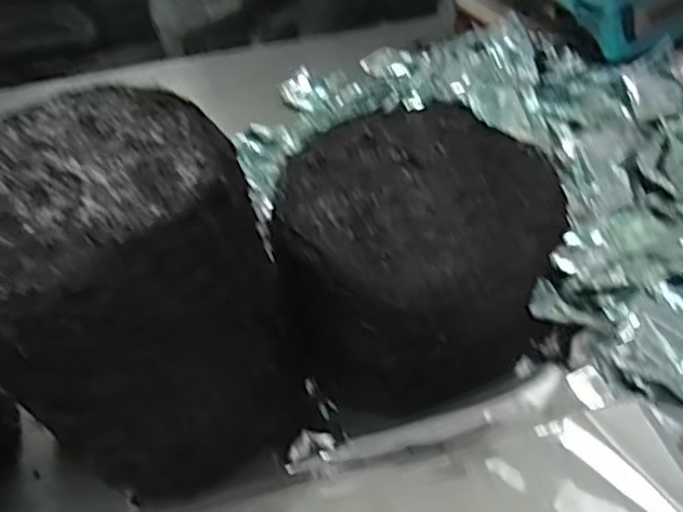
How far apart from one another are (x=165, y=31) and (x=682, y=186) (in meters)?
1.598

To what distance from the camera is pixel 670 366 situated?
1.965 feet

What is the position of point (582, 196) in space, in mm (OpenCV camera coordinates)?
(229, -57, 714)

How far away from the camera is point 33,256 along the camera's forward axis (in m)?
0.394

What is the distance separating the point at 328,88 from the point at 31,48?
199.2cm

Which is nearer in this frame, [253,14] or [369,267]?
[369,267]

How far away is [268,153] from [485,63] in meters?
0.257

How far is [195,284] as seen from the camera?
0.422m

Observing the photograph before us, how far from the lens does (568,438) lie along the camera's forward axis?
0.541 meters

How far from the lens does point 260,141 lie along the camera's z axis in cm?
84.3

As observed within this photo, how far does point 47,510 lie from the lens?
1.735 ft

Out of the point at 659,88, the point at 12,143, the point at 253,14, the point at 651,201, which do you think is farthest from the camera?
the point at 253,14

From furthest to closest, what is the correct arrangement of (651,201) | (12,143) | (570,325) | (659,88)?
(659,88)
(651,201)
(570,325)
(12,143)

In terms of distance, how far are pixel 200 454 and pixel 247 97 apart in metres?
0.564

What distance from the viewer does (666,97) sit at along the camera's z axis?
2.590 feet

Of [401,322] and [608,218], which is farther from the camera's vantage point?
[608,218]

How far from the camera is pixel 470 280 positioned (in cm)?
50.0

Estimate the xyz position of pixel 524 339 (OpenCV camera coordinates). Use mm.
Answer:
(152, 69, 623)

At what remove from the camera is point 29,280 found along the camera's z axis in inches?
14.86

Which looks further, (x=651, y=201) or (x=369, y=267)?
(x=651, y=201)

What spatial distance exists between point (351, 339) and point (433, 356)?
6.3 centimetres

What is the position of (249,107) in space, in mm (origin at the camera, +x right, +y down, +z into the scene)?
(-123, -198, 975)

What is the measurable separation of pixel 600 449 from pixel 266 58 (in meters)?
0.685
